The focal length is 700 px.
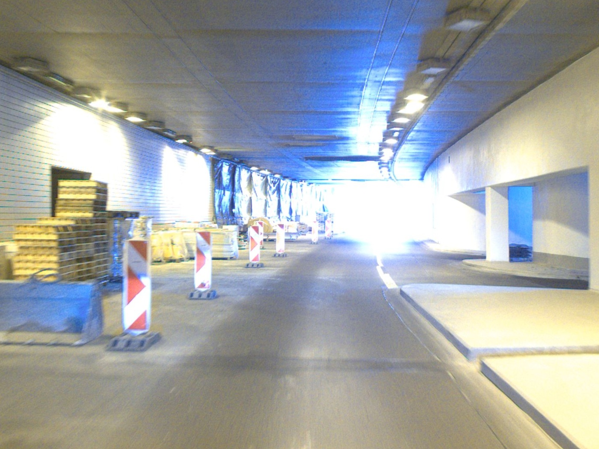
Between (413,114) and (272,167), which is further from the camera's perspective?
(272,167)

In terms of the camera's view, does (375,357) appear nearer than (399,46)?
Yes

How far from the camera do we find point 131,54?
1353cm

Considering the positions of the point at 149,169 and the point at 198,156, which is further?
the point at 198,156

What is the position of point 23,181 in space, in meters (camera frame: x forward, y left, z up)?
(15.37, 6.10, 0.91)

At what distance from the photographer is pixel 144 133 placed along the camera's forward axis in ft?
81.7

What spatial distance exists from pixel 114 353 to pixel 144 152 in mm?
17932

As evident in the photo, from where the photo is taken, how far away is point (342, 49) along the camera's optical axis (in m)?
12.9

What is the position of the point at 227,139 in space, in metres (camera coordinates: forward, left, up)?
(28.89, 2.99, 3.35)

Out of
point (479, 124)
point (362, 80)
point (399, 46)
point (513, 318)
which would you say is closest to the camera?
point (513, 318)

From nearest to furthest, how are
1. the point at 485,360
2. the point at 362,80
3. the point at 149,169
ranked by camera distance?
the point at 485,360
the point at 362,80
the point at 149,169

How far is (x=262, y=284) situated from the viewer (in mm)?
15629

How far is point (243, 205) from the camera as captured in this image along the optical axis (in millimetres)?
44510

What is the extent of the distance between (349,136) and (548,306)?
17384 mm

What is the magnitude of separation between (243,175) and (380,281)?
94.3 feet

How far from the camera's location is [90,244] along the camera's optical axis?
1374 centimetres

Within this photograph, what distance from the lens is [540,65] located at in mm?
14148

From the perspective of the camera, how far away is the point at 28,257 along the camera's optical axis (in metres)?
11.9

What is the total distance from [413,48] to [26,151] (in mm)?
8745

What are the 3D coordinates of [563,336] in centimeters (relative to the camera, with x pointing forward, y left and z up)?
(803, -304, -122)

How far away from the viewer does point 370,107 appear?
1977 centimetres

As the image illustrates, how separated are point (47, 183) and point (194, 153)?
626 inches

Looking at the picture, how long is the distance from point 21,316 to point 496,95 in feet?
43.0
